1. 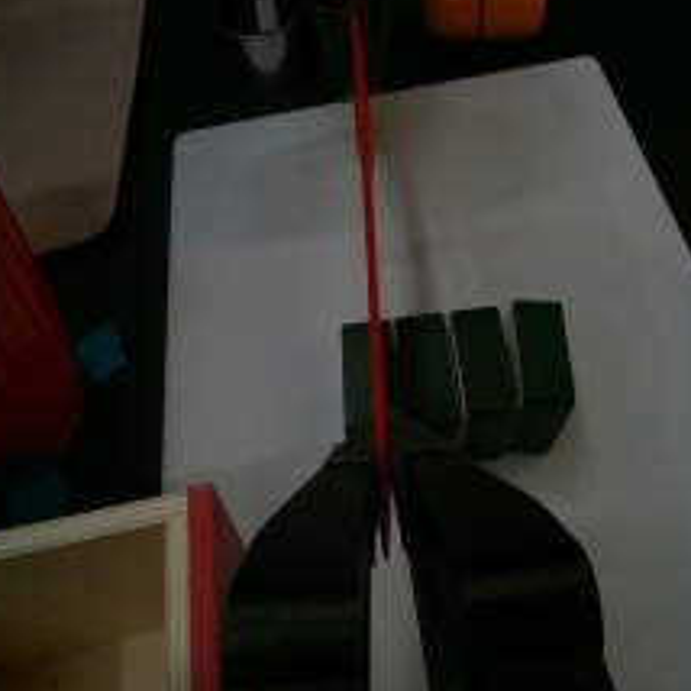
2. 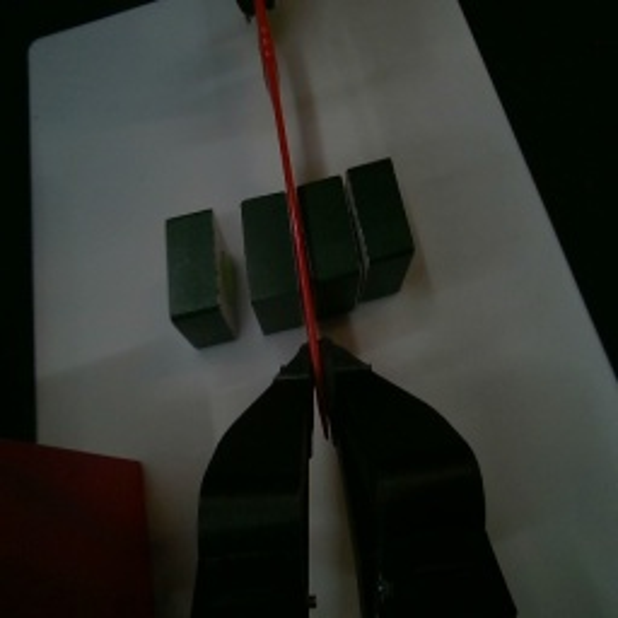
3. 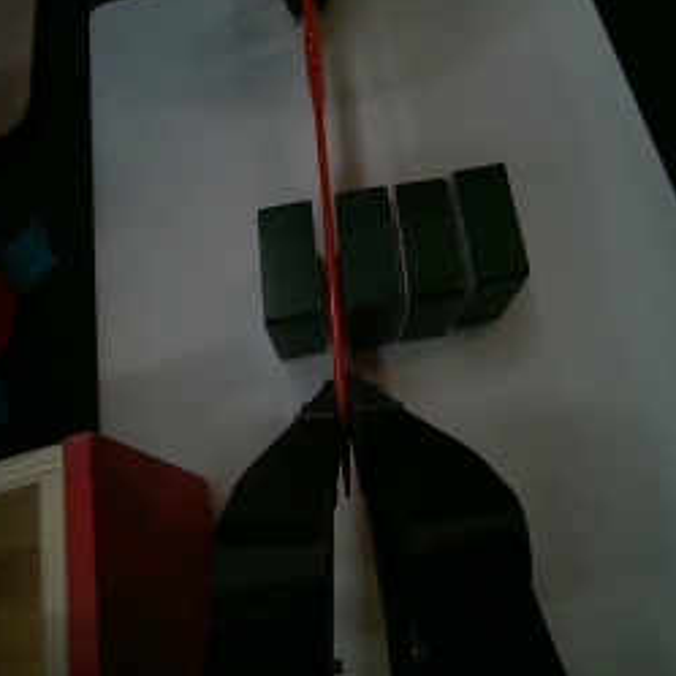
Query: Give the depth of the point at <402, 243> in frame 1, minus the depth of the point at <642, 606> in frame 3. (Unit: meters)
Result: 0.12 m
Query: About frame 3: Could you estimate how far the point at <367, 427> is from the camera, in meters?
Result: About 0.11 m
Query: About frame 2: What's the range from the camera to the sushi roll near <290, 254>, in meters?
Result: About 0.16 m
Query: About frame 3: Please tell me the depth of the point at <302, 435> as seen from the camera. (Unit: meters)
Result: About 0.10 m
